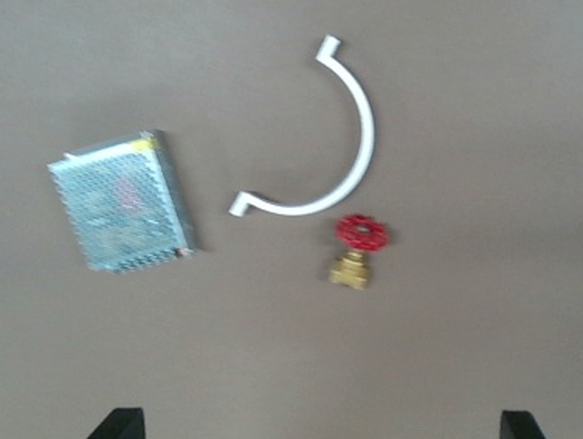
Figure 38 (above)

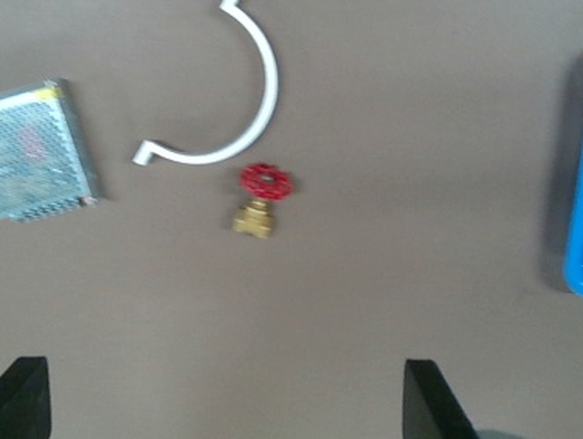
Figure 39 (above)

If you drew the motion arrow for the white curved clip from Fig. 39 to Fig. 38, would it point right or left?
Right
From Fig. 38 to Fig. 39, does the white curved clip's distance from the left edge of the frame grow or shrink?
Shrink
